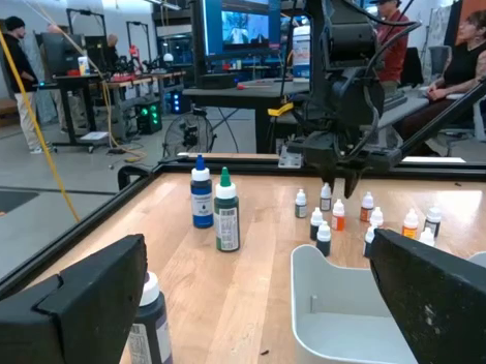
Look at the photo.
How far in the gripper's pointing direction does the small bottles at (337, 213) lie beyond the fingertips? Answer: about 35.8 cm
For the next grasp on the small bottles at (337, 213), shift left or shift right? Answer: right
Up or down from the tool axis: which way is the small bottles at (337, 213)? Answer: down
